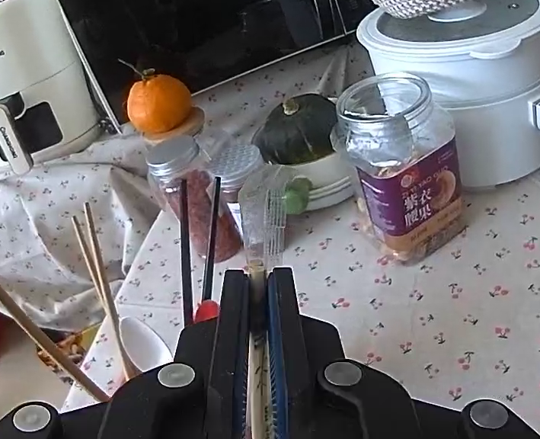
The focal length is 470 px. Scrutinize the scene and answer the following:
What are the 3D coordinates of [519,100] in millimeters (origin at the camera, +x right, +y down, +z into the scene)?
(244, -109, 399)

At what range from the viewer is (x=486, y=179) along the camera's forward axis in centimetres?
46.7

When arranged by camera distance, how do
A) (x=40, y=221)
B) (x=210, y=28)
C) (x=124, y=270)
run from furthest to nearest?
(x=124, y=270) > (x=40, y=221) > (x=210, y=28)

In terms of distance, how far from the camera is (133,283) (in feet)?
1.852

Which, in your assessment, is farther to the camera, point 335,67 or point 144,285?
point 335,67

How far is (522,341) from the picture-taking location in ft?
1.118

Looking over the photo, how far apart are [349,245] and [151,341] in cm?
25.8

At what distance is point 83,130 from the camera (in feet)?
2.401

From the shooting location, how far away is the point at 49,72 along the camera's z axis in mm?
664

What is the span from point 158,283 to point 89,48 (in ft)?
1.110

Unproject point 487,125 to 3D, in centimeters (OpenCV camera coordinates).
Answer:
(21.5, -8.8, 42.2)

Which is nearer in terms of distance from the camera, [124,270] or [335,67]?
[335,67]

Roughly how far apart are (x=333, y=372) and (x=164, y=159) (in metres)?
0.416

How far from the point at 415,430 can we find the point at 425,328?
0.348m

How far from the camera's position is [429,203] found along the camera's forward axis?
1.373ft

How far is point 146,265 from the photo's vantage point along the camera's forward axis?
1.935 ft

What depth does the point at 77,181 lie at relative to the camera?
0.703m

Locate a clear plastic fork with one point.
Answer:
(261,215)
